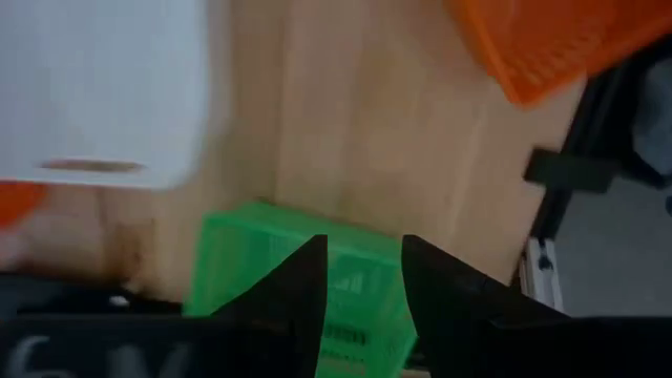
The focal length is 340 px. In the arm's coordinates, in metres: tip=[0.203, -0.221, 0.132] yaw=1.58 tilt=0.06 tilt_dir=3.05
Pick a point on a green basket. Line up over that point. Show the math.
Green basket: at (247, 252)
Going straight down, the gripper lands at: (351, 161)
Offset right in the image ≈ -0.085 m
Offset up in the image ≈ -0.076 m
Image right, in the arm's axes = (cos(yaw), sin(yaw)) = (cos(1.58), sin(1.58)) = (-0.009, 1.000)
Image up, in the arm's axes = (-sin(yaw), cos(yaw)) = (-1.000, -0.009)
Move = offset right · image right + offset up · image up = -0.085 · (-0.009, 1.000) + (-0.076) · (-1.000, -0.009) = (0.077, -0.084) m
Target = tip + move = (0.203, -0.221) + (0.077, -0.084) = (0.280, -0.305) m
Distance to move = √(0.077² + (-0.084)²) = 0.114 m
Already lined up (within 0.02 m)? 0.114 ≥ 0.02, so no
